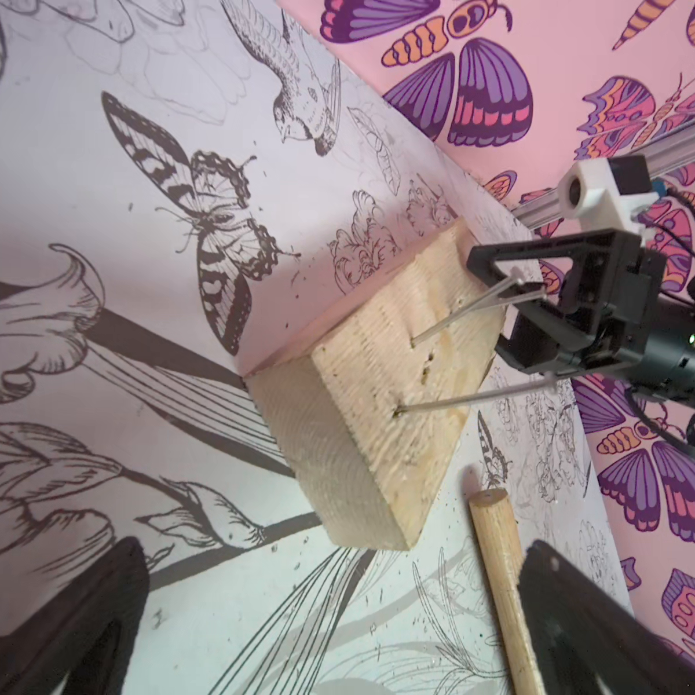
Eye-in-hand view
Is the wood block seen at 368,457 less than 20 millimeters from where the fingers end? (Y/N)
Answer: N
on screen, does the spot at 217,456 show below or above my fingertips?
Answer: above
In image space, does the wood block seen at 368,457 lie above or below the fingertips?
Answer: above
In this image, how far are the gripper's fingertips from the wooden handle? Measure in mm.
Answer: 186 millimeters
